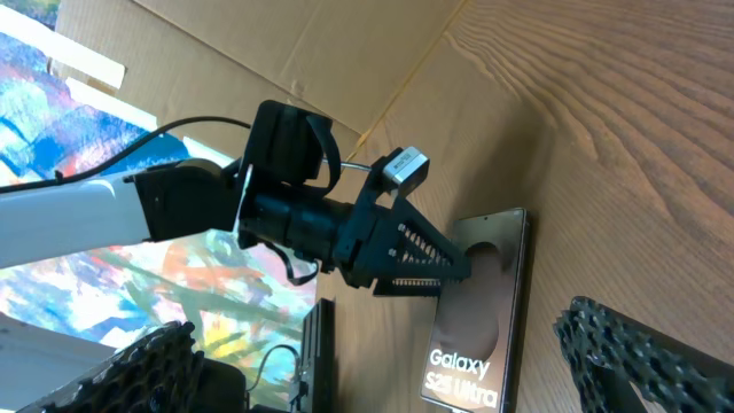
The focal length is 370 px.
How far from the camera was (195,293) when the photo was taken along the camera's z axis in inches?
43.90

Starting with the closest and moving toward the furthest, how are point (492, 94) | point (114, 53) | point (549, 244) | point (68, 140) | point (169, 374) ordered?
point (169, 374) < point (549, 244) < point (492, 94) < point (114, 53) < point (68, 140)

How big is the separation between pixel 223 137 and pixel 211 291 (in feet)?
1.701

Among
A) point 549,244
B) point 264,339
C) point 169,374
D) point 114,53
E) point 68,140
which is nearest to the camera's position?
point 169,374

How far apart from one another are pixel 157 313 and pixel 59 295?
279mm

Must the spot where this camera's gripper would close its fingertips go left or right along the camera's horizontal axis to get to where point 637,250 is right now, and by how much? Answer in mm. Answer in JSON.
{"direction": "right", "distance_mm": 167}

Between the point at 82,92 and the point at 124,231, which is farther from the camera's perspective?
the point at 82,92

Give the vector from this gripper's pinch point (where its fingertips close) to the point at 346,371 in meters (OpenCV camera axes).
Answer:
(-0.020, 0.170, 0.361)

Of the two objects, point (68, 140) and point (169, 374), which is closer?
point (169, 374)

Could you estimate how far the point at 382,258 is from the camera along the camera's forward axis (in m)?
0.280

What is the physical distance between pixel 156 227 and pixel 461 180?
0.309 metres

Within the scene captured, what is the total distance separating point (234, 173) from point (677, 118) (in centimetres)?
32.4

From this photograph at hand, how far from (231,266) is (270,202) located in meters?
0.826

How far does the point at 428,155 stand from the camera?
1.730 feet

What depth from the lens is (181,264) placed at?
1.049m

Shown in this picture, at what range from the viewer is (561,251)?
0.270m

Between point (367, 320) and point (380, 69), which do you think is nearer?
point (367, 320)

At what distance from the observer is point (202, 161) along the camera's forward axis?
12.19 inches

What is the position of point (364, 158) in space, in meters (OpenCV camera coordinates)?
(0.001, -0.095, 0.774)

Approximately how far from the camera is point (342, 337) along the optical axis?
50.3cm

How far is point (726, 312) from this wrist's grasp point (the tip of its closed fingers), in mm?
194

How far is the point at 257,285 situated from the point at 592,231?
994mm

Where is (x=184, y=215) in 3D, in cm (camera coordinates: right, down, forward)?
(-14.1, 0.8, 29.2)

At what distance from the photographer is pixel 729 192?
19.7cm

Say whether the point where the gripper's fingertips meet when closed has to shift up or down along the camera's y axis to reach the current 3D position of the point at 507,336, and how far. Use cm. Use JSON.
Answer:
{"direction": "down", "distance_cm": 6.0}

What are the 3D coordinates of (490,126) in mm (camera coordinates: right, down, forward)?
(144, -89, 422)

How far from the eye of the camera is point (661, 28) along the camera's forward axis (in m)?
0.282
